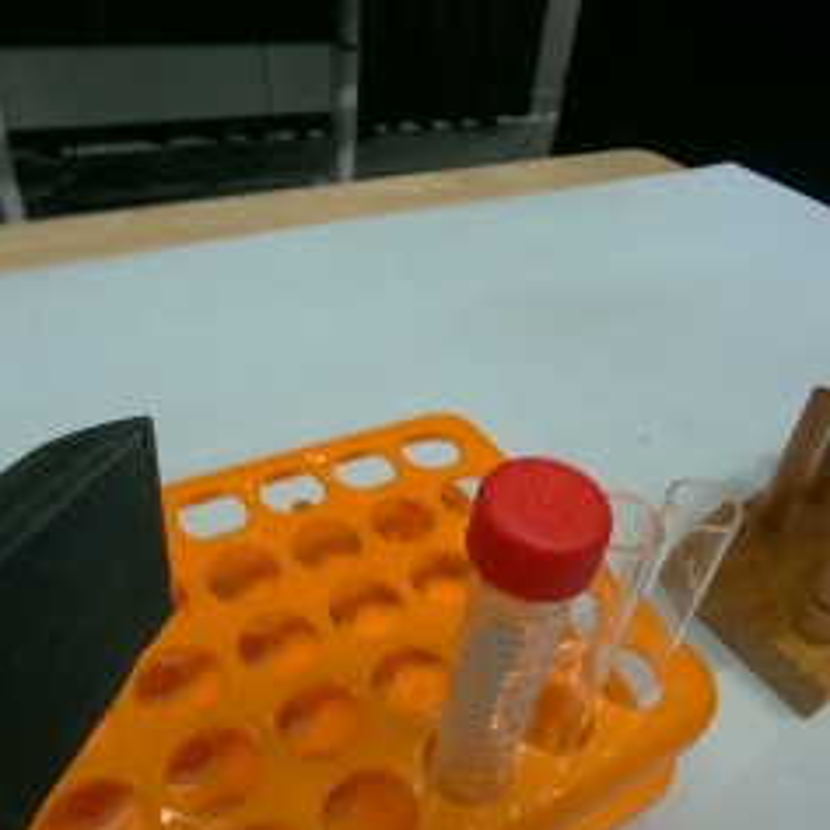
For the part of the orange rack near (x=260, y=737) to be deleted by the crop, which half of the frame should be trimmed off, left or right?
Left
Of the two upright gridlines in a rule-of-thirds overlay, which one, right or left, is more distant from the red cap near (x=541, y=516)?
Left
If air were blown at the red cap near (x=541, y=516) from the photo's middle outward, which way would the red cap near (x=541, y=516) be pushed, right or left?
Right
